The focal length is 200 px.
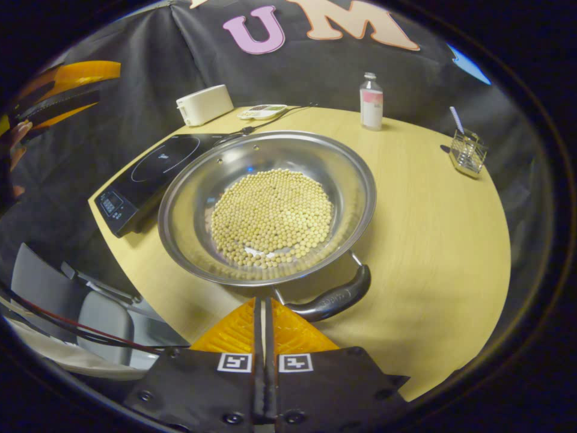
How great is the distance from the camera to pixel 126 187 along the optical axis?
301 mm

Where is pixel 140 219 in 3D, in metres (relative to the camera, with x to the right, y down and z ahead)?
(-0.250, 0.004, 0.258)

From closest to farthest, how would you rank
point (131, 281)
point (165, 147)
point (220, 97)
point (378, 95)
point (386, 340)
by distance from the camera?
point (386, 340) → point (131, 281) → point (378, 95) → point (165, 147) → point (220, 97)

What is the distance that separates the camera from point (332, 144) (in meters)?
0.266

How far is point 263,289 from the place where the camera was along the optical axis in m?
0.208

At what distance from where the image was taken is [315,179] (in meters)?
0.300

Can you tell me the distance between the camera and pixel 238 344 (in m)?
0.078

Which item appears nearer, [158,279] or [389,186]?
[158,279]

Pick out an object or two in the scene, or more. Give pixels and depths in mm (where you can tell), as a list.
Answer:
- chair [76,300]
- black induction cooktop [160,162]: 354 mm
- shallow steel pot [187,198]: 250 mm

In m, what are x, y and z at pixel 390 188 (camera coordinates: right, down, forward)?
(0.182, -0.056, 0.304)

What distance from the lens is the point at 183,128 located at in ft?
2.124

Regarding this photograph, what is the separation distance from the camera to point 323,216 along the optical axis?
0.258 m

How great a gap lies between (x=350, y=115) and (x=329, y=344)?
680 mm

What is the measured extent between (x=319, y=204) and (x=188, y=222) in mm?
186

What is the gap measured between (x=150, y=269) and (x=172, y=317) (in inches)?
3.78

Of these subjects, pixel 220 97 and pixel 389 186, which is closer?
pixel 389 186

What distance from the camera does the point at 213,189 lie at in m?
0.289

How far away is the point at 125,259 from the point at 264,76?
0.839 meters
